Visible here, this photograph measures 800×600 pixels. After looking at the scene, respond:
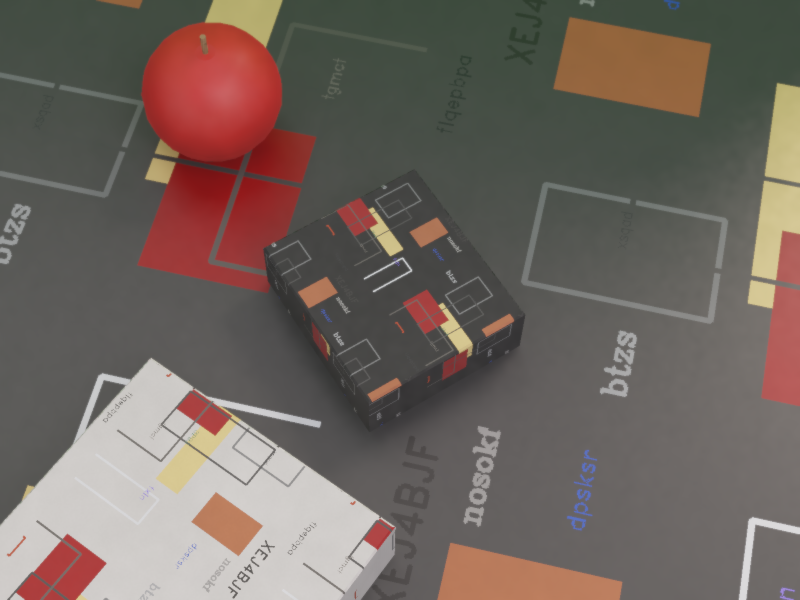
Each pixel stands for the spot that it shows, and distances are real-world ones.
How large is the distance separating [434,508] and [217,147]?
0.179m

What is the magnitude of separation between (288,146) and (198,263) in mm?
71

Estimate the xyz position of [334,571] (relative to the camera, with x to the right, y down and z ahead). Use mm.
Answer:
(-24, 98, 516)

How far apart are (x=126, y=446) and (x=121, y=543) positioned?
38 millimetres

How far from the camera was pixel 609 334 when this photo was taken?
60.0 centimetres

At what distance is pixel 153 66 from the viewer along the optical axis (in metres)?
0.606

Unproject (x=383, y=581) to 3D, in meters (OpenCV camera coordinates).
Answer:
(-0.006, 0.108, 0.548)

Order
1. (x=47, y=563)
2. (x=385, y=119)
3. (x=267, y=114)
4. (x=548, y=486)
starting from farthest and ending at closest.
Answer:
(x=385, y=119) > (x=267, y=114) > (x=548, y=486) > (x=47, y=563)

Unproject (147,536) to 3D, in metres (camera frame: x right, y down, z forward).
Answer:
(-0.092, 0.086, 0.521)

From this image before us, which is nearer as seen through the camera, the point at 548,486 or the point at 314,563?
the point at 314,563

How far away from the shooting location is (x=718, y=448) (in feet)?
1.889

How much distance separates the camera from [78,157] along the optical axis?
64.0cm

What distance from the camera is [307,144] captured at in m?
0.644

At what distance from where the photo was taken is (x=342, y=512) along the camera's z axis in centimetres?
52.6

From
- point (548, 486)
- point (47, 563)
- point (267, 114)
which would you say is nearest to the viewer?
point (47, 563)

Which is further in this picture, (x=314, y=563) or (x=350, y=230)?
(x=350, y=230)

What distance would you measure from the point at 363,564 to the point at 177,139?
204 mm

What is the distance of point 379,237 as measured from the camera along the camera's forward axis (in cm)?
58.7

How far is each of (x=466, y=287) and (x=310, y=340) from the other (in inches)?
2.72

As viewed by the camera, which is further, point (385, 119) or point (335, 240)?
point (385, 119)

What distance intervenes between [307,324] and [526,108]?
0.512ft

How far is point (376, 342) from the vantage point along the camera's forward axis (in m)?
0.564

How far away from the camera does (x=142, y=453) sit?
1.761 feet
